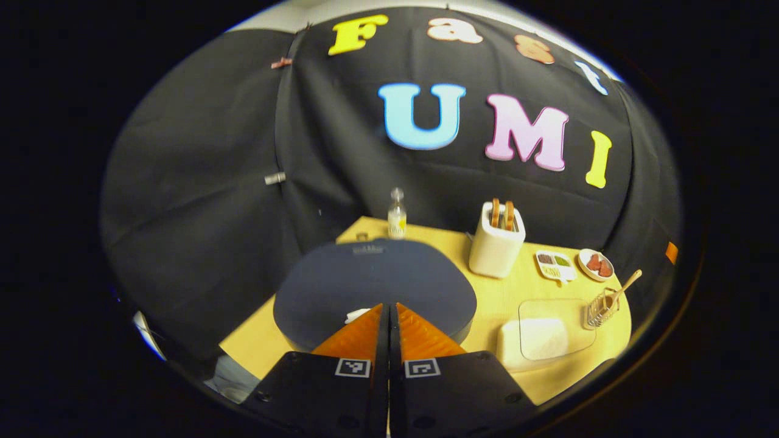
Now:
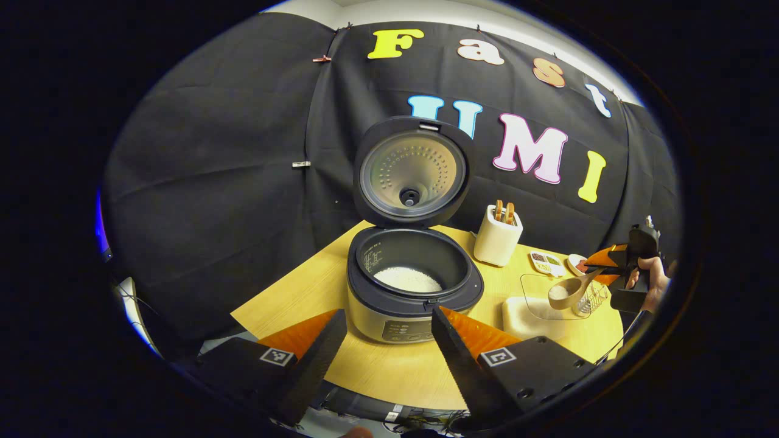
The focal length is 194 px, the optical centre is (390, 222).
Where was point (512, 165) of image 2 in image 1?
[509, 153]
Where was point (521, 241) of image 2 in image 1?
[526, 240]
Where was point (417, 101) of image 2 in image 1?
[389, 92]
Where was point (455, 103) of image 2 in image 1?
[433, 88]
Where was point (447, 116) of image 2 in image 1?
[426, 105]
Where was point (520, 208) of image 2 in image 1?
[523, 202]
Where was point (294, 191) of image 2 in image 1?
[272, 209]
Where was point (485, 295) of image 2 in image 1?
[479, 319]
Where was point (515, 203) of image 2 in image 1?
[515, 199]
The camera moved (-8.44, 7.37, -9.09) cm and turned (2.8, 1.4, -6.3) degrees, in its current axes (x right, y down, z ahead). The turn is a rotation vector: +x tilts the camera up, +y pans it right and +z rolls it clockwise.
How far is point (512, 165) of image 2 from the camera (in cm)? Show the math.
Match in image 1: (509, 153)
Lens distortion: too large to triangulate
Depth ≈ 70.9 cm
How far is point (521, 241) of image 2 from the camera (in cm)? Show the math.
Match in image 1: (526, 240)
Lens distortion: too large to triangulate
Depth ≈ 79.1 cm
